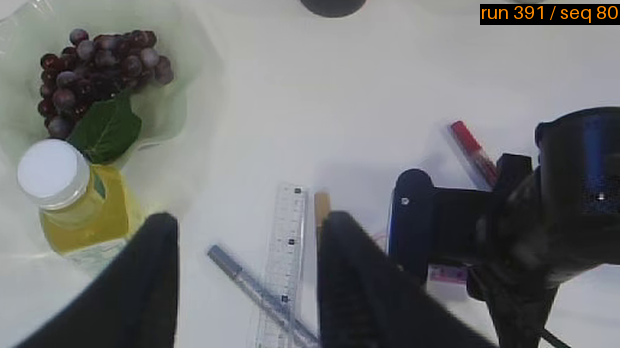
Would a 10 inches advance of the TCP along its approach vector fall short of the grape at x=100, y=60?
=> yes
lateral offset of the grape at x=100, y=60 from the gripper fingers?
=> 5.1 inches left
